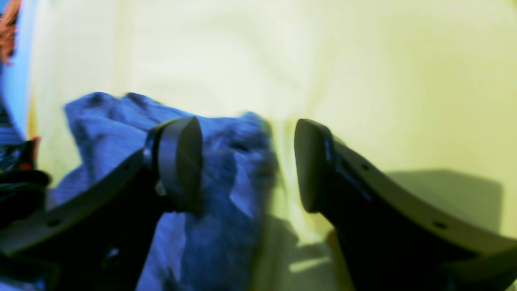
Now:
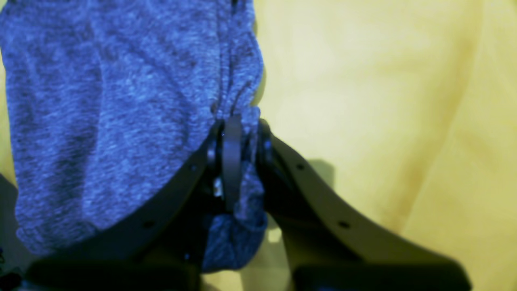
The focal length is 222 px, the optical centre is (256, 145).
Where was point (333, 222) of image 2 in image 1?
on the gripper
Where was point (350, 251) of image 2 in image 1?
on the gripper
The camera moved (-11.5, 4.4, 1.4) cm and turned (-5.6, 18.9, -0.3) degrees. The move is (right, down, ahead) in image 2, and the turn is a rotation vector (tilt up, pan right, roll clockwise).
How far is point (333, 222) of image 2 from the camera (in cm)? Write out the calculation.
Same point in image 1: it moves with the camera, so can't triangulate
Depth ≈ 5.8 cm
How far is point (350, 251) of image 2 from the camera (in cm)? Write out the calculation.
Same point in image 1: it moves with the camera, so can't triangulate
Depth ≈ 5.0 cm
